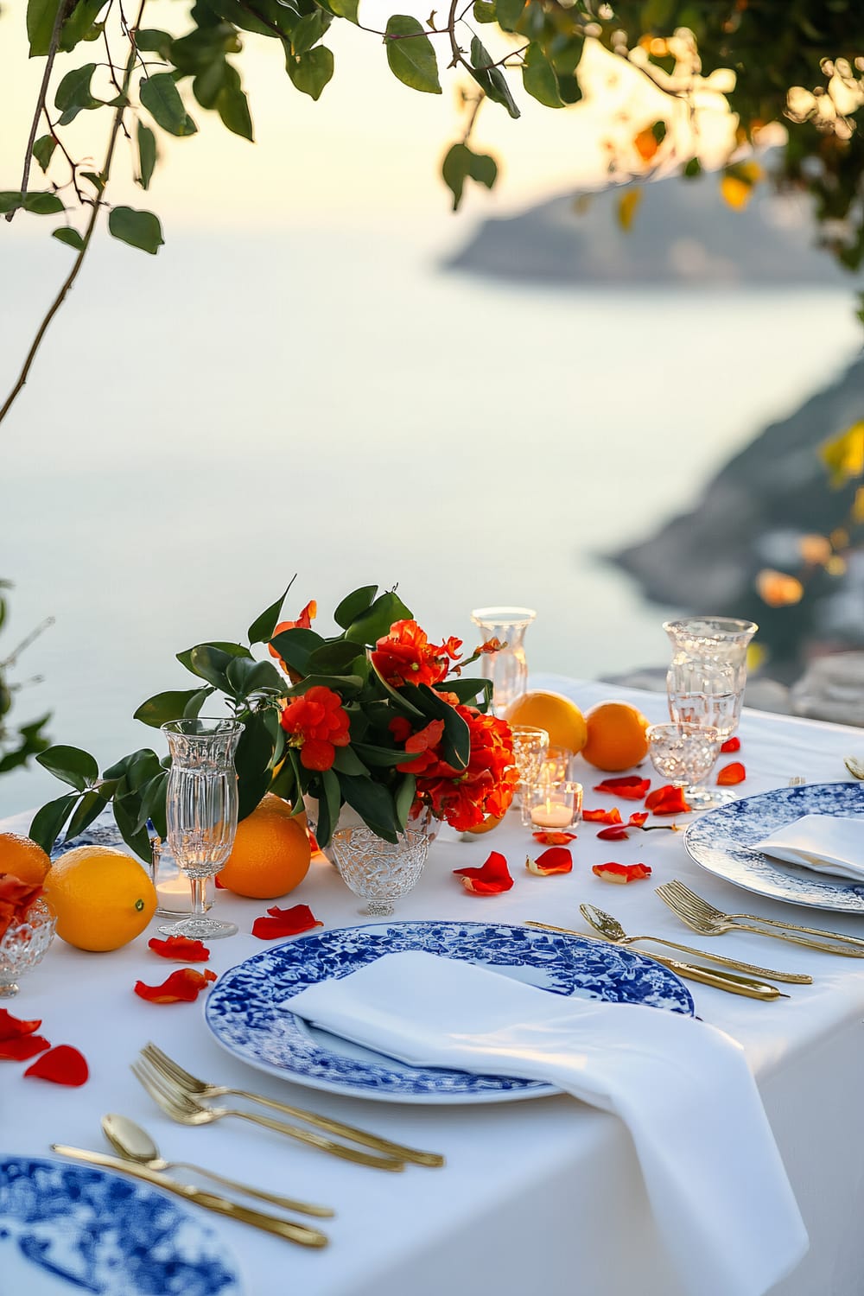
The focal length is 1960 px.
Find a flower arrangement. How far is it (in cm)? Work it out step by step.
Pixel: (318, 730)
Edge pixels: (46, 765), (488, 702)
Size in pixels = sqrt((488 - 46)**2 + (765 - 702)**2) = 446 px
Actual size ~ 33.5 cm
Distance from the camera = focal length * actual size / size in pixels = 1960 * 33.5 / 446 = 147.2 cm
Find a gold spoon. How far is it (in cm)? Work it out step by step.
Pixel: (152, 1159)
Edge pixels: (103, 1130), (328, 1216)
Size in pixels = sqrt((328 - 103)**2 + (1216 - 1130)**2) = 241 px
Actual size ~ 13.3 cm
Distance from the camera = focal length * actual size / size in pixels = 1960 * 13.3 / 241 = 108.2 cm
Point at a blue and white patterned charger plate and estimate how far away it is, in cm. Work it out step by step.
Pixel: (362, 945)
Edge pixels: (210, 1026), (672, 976)
Size in pixels = sqrt((672 - 210)**2 + (1026 - 976)**2) = 465 px
Actual size ~ 29.8 cm
Distance from the camera = focal length * actual size / size in pixels = 1960 * 29.8 / 465 = 125.6 cm
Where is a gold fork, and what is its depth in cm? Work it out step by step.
Pixel: (297, 1112)
Edge pixels: (142, 1055), (441, 1164)
Size in pixels = sqrt((441 - 142)**2 + (1164 - 1055)**2) = 318 px
Actual size ~ 18.6 cm
Distance from the camera = focal length * actual size / size in pixels = 1960 * 18.6 / 318 = 114.6 cm
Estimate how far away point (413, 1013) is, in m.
1.193
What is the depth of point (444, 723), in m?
1.461
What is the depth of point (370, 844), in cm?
143.1
